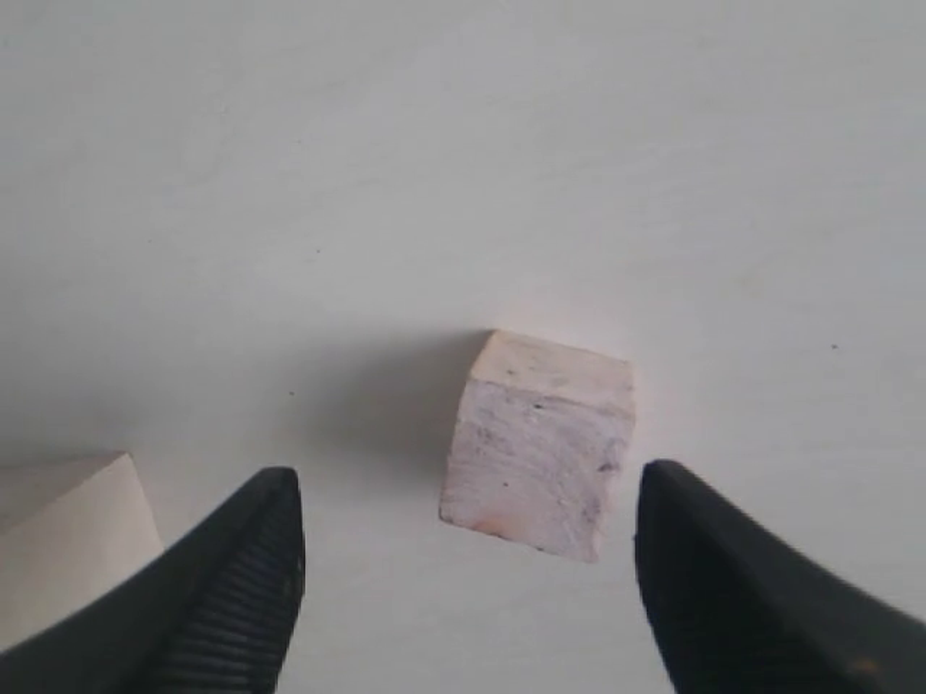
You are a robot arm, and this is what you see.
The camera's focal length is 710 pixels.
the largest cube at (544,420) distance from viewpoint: 15.9 centimeters
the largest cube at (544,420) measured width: 3.8 centimeters
